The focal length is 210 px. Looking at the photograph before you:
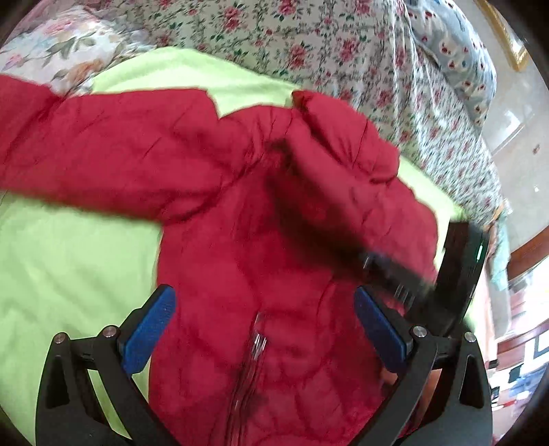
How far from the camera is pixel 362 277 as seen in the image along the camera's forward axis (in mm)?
218

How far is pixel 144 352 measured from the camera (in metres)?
0.067

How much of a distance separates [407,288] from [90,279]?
0.913ft

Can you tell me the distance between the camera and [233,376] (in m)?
0.141

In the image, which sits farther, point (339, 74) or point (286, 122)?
point (339, 74)

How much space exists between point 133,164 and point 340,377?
0.304 m

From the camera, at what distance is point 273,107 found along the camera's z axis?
0.284 metres

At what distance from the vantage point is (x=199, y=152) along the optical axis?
199 millimetres

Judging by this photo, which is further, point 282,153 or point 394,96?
point 394,96

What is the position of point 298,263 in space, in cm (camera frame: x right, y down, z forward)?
(3.4, 3.9, 21.3)

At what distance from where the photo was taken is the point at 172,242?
0.586ft

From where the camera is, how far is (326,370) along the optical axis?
17.2 centimetres

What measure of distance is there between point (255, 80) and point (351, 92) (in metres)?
0.216

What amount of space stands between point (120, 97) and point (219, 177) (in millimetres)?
180

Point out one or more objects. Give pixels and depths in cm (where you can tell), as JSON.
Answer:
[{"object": "red jacket", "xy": [260, 240], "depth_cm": 20.8}, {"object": "green sheet", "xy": [69, 247]}]

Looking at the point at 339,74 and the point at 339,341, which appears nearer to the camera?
the point at 339,341

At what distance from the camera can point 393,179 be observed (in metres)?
0.380

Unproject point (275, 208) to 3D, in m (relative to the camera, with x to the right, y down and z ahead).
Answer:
(0.011, -0.018, 0.226)
